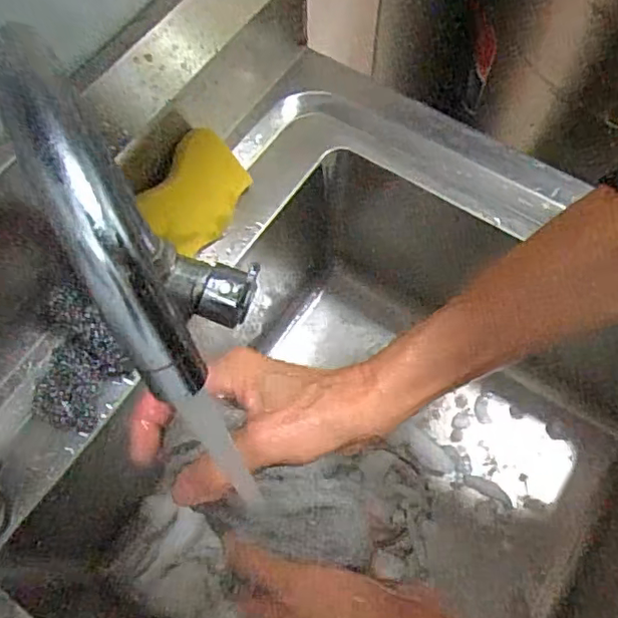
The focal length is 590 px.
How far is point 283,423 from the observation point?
1.058 feet

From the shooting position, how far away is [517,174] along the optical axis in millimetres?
513

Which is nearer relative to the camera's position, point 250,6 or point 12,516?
point 12,516

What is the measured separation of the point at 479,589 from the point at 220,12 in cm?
57.5

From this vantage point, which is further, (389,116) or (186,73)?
(389,116)

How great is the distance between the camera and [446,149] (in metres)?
0.528

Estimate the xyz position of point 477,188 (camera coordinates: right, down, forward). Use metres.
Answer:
(0.147, -0.105, 0.515)

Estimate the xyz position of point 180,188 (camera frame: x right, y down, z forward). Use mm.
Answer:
(-104, -97, 476)

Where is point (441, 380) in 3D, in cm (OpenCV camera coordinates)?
(7.6, 4.1, 33.9)

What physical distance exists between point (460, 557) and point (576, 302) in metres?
0.375

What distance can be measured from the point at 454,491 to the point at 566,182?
331 millimetres

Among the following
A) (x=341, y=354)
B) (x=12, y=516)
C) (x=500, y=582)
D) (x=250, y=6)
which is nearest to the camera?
(x=12, y=516)

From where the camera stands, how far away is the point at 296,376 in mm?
340

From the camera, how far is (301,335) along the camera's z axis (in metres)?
0.694

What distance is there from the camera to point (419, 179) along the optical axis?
52.7cm

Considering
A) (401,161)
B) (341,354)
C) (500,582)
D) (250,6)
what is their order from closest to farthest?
(250,6)
(401,161)
(500,582)
(341,354)

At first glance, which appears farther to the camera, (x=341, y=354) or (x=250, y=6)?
(x=341, y=354)

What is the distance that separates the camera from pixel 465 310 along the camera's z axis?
1.105ft

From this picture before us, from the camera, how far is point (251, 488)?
0.313 m

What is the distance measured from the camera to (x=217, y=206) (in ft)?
1.627

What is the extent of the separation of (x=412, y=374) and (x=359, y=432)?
0.147 feet

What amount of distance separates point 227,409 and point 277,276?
32.6 centimetres

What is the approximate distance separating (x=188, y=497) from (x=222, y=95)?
1.096 ft
